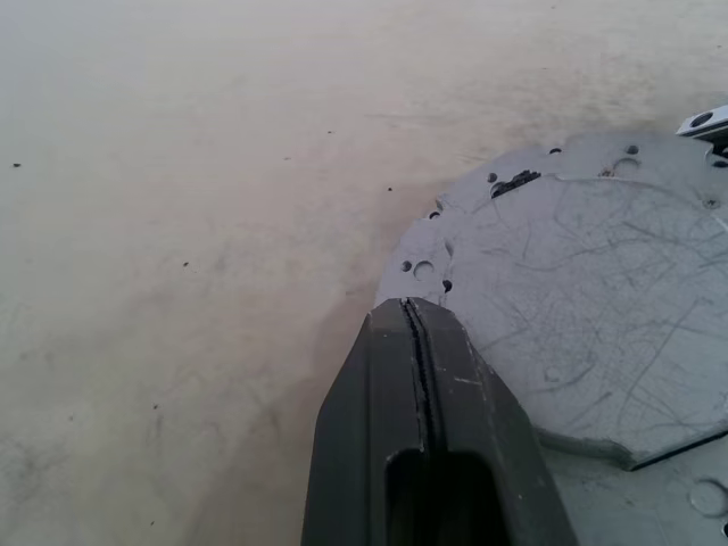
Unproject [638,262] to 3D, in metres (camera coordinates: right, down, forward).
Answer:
(0.061, -0.003, 0.097)

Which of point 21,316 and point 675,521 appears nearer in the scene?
point 675,521

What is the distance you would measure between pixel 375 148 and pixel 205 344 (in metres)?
0.110

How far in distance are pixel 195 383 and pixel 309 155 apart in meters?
0.108

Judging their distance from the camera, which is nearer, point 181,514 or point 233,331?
point 181,514

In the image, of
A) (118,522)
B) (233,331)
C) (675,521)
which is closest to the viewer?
(675,521)

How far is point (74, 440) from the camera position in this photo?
4.36 inches

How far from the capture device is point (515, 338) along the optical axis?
0.308ft

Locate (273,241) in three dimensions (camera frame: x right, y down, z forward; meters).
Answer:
(-0.030, -0.012, 0.152)

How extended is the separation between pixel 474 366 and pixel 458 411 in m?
0.011

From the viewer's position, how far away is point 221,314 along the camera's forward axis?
0.133 meters

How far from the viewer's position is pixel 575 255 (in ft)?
0.337

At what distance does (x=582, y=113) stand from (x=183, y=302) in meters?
0.194

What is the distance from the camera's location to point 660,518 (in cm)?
7.2

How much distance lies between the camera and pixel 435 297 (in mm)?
105

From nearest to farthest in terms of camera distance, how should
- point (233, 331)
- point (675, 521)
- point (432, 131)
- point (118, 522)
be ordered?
point (675, 521), point (118, 522), point (233, 331), point (432, 131)

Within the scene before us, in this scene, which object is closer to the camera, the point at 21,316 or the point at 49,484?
the point at 49,484

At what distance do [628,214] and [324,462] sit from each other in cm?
9.1

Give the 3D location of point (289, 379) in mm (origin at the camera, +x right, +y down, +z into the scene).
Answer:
(-19, 27, 119)

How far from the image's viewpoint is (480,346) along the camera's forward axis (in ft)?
0.311

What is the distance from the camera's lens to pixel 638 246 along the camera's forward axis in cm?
9.9

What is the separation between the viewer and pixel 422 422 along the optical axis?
0.201ft

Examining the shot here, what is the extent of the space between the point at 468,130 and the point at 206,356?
148 mm
